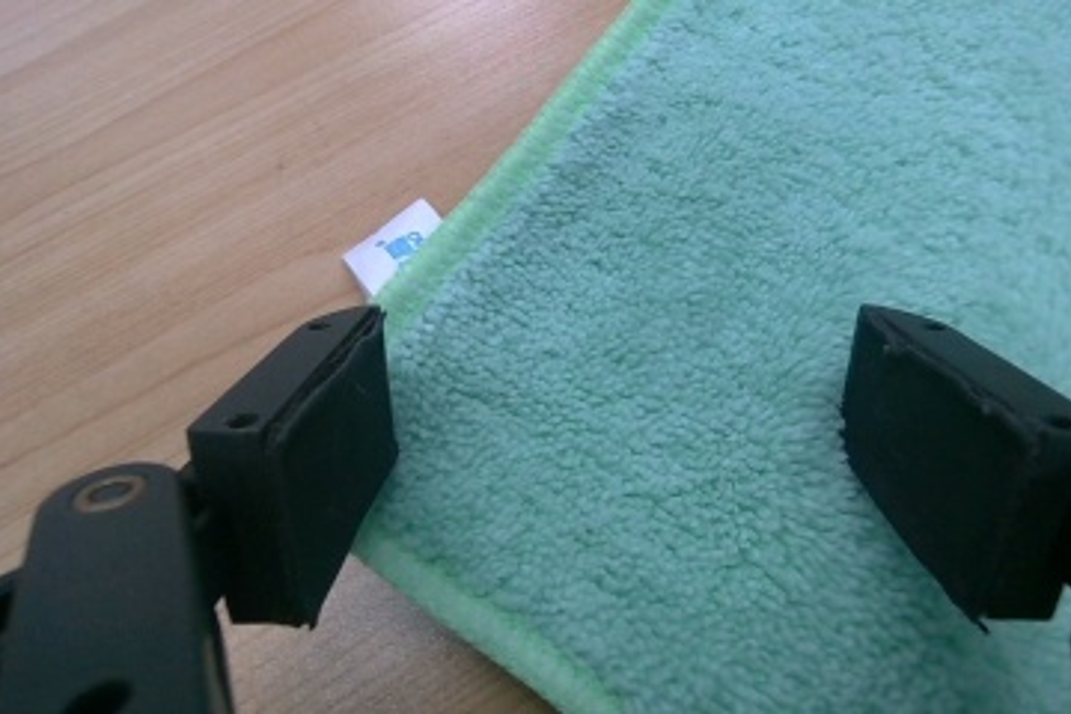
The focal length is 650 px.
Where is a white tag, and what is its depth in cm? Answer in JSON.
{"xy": [379, 257], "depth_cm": 13.0}
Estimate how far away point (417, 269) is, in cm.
11.4
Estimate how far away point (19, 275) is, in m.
0.14
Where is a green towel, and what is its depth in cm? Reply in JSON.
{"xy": [792, 159], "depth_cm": 11.7}
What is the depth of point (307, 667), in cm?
10.3
